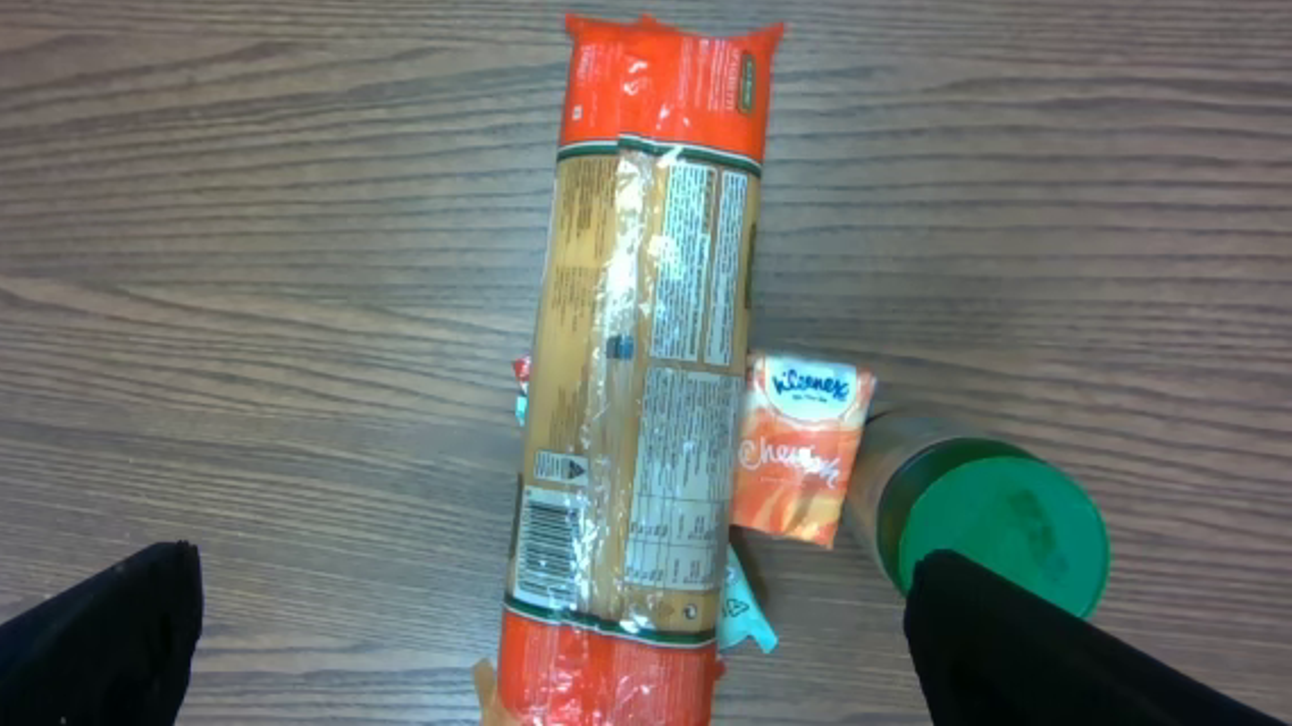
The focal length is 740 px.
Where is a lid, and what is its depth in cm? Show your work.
Pixel: (1007, 511)
Edge pixels: (909, 516), (1107, 544)
Size in the image = √((1107 - 909)² + (544 - 516)²) = 200 px
True size ≈ 6.0 cm
Distance from the camera = focal length · true size / size in the image = 740 · 6.0 / 200 = 22.2 cm
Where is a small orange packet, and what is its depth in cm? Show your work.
Pixel: (804, 398)
Edge pixels: (770, 531), (814, 362)
Size in the image = √((814 - 770)² + (531 - 362)²) = 175 px
True size ≈ 7.2 cm
Distance from the camera = focal length · true size / size in the image = 740 · 7.2 / 175 = 30.4 cm
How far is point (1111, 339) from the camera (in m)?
0.304
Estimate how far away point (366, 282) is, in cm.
34.0
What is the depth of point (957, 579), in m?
0.084
